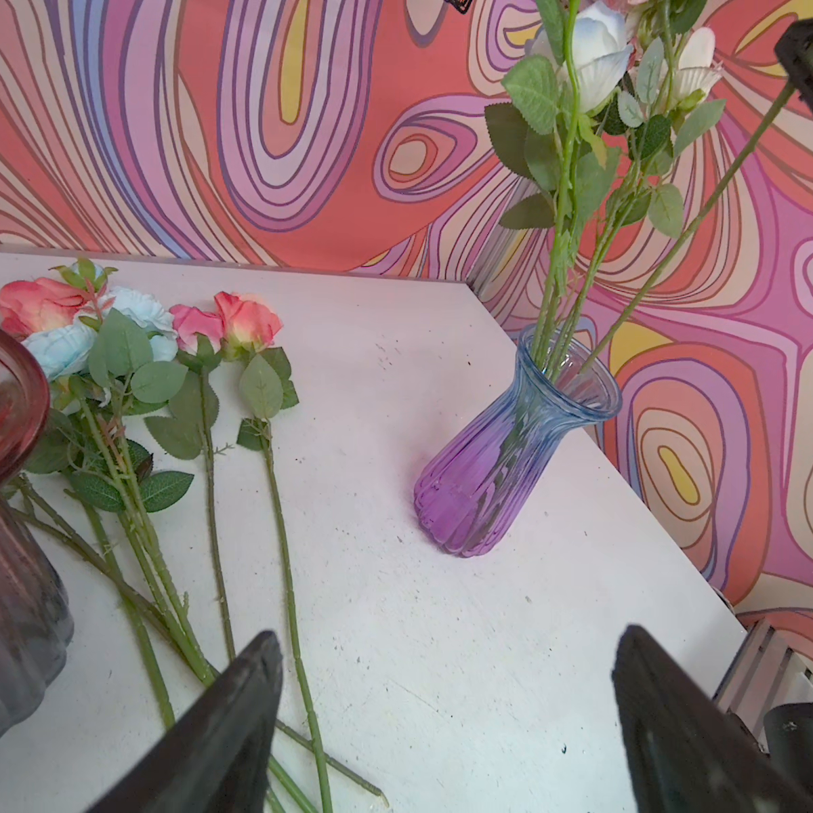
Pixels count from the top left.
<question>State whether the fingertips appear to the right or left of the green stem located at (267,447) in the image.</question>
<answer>right</answer>
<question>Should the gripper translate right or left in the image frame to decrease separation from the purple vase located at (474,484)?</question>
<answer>right</answer>
